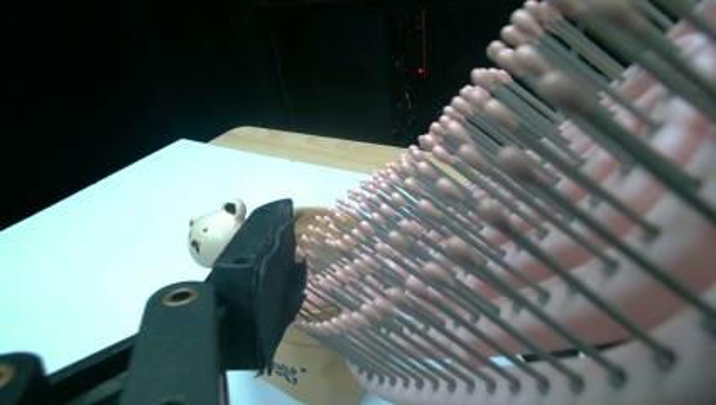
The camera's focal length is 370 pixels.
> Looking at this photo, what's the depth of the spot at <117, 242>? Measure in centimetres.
about 32.3 cm
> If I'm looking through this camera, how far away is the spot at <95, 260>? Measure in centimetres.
about 30.4 cm
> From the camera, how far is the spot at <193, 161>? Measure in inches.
about 17.6 in
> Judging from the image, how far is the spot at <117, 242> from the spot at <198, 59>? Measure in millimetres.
about 1086 mm
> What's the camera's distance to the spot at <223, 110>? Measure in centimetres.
about 134.5 cm
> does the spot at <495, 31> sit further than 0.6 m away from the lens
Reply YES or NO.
YES
